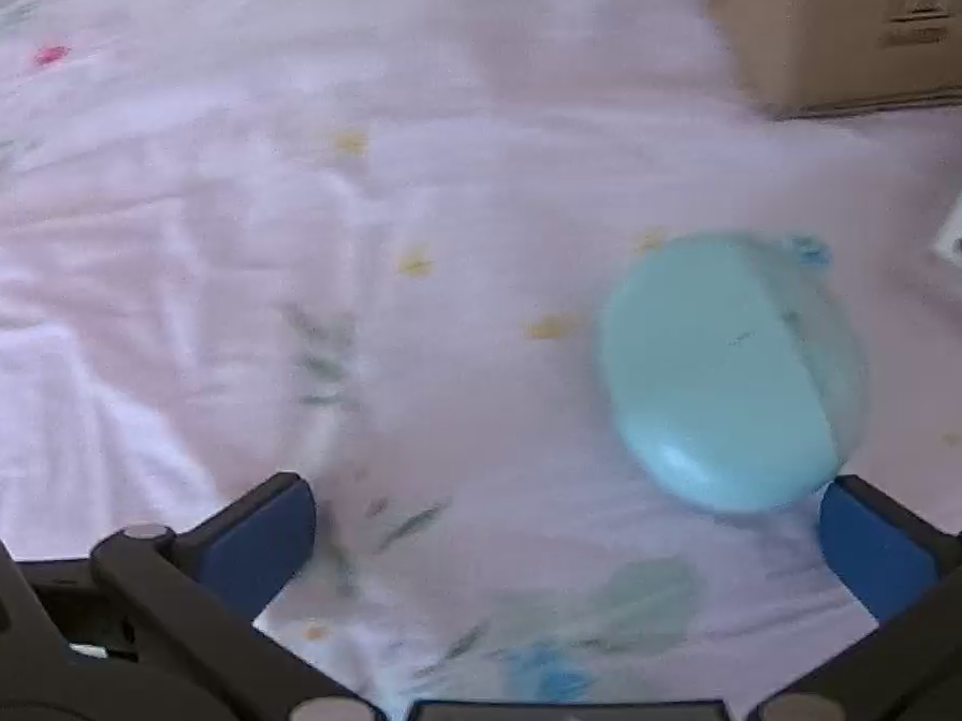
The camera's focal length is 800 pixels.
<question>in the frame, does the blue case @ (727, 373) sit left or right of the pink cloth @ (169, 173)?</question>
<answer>right</answer>
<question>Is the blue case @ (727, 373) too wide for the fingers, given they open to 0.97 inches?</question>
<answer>Yes</answer>
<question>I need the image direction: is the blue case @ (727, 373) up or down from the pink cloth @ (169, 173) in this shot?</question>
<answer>down</answer>
